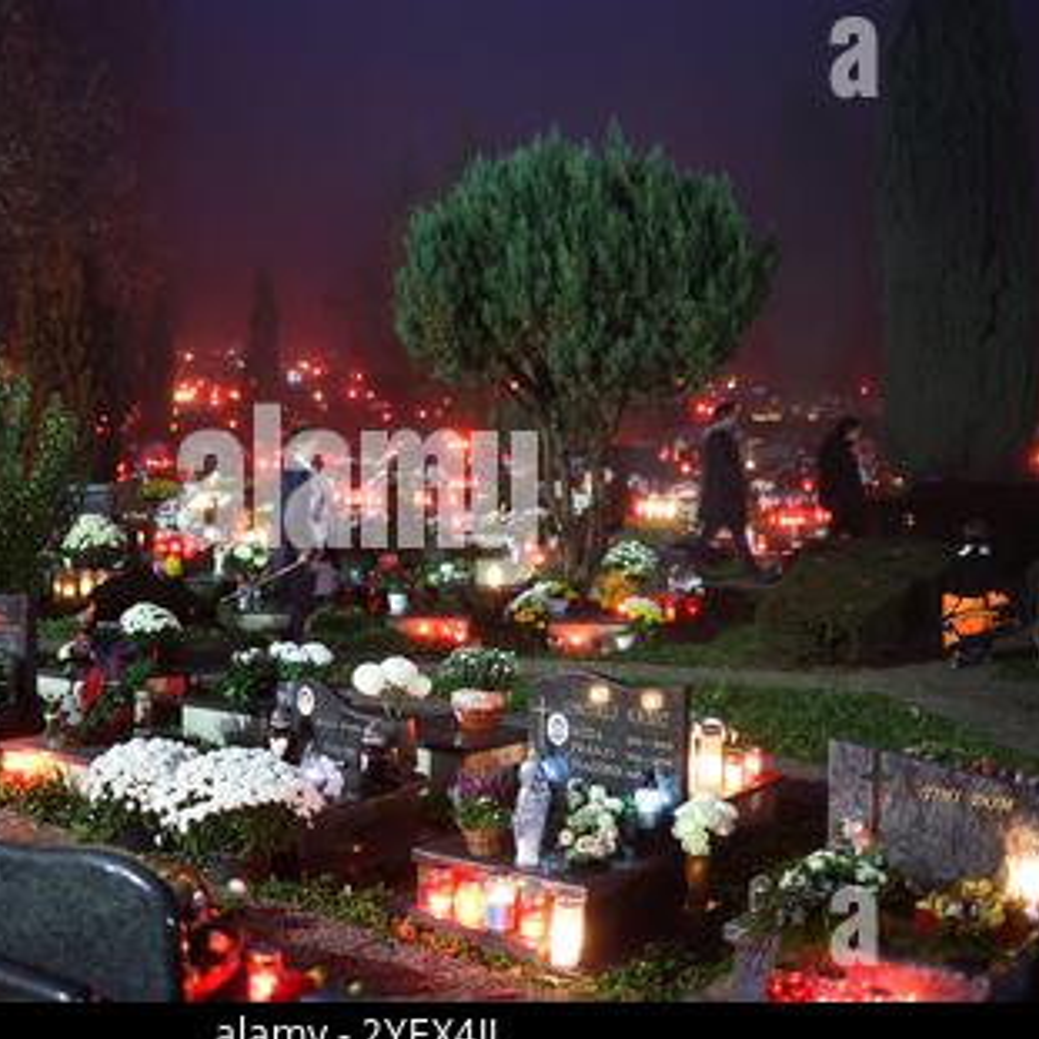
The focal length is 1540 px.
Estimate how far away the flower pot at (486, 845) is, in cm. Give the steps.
Endpoints: (460, 837), (507, 837)
Actual span ≈ 27.6 cm
Span in the image = 507 - 460 = 47 px
Depth = focal length · actual span / span in the image = 1540 · 27.6 / 47 = 904.3 cm
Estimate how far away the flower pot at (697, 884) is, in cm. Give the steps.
Endpoints: (697, 855), (697, 913)
Actual span ≈ 35.3 cm
Span in the image = 913 - 855 = 58 px
Depth = focal length · actual span / span in the image = 1540 · 35.3 / 58 = 937.3 cm
